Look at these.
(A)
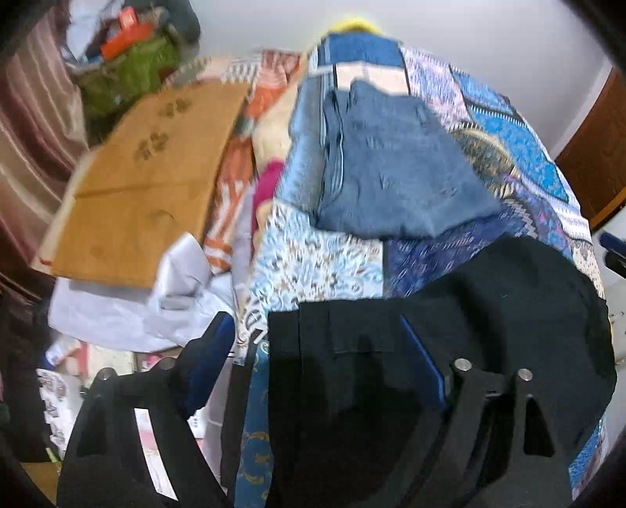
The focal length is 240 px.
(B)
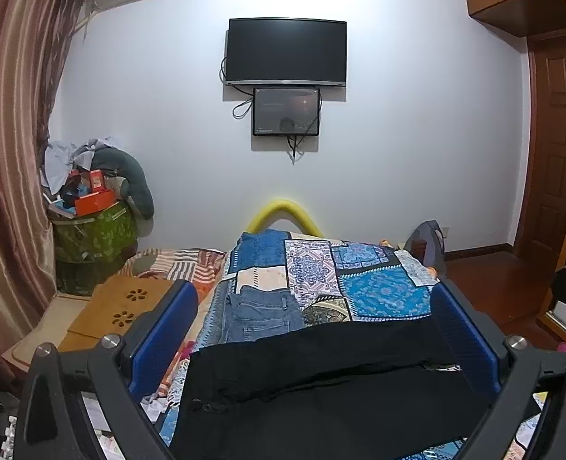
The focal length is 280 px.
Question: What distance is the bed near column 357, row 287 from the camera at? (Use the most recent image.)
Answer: 83.8 cm

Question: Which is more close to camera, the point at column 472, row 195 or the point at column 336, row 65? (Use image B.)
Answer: The point at column 336, row 65

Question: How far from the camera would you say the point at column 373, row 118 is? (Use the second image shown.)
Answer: 161.4 cm

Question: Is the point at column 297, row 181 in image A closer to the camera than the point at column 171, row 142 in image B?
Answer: Yes

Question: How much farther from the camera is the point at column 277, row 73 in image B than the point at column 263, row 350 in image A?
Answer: 126.8 cm

